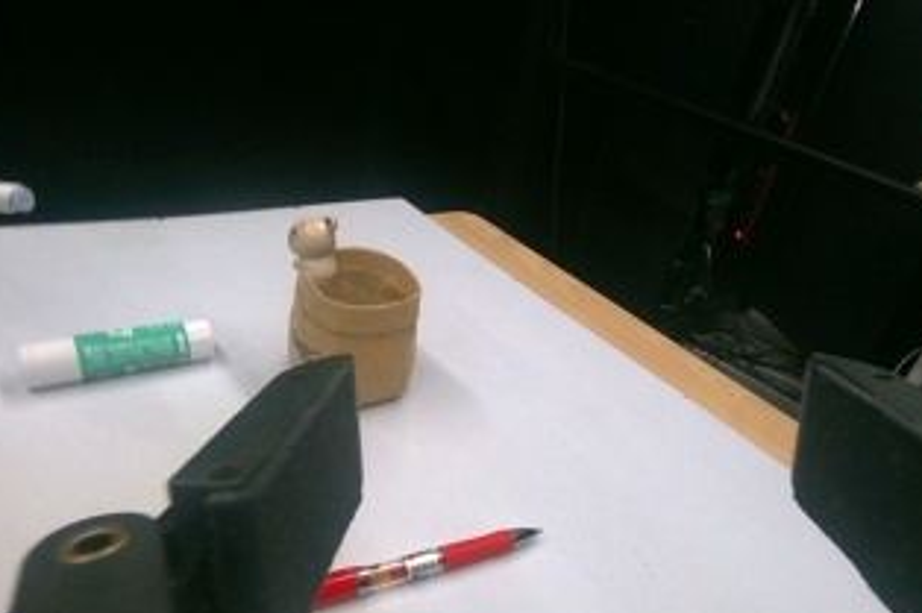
The real-world width of the white-capped glue stick at (113, 353) is close to 0.03 metres.
The camera's distance to the small tan cup comes out to 0.35 metres.
